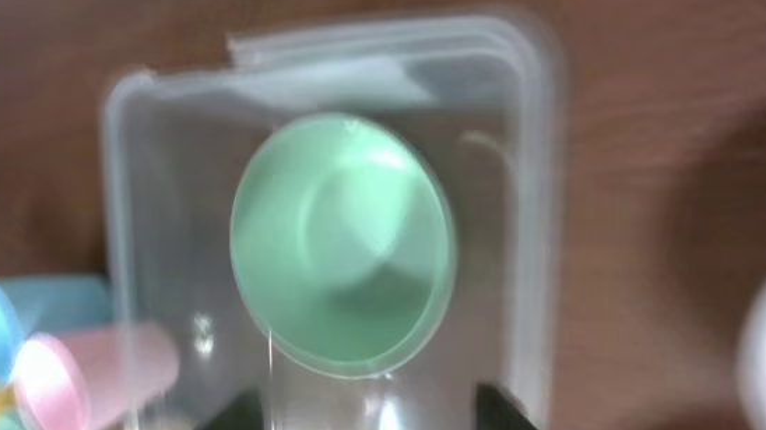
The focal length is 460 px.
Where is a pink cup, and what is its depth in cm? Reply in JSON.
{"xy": [74, 388], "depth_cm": 28.5}
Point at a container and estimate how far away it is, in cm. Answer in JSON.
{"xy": [443, 77], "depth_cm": 15.4}
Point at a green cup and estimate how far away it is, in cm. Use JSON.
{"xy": [344, 254], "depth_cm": 26.3}
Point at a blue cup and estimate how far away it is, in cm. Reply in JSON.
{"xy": [6, 307], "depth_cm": 31.5}
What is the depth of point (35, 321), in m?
0.318
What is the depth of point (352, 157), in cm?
25.2
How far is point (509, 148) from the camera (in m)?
0.218
